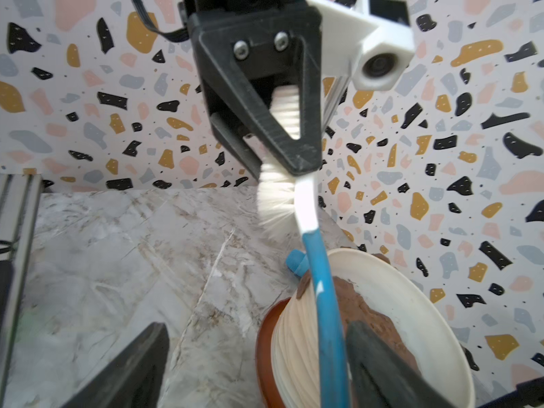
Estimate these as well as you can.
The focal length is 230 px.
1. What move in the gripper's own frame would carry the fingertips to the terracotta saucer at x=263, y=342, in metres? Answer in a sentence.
Move the gripper 0.007 m to the right, 0.258 m down and 0.169 m forward.
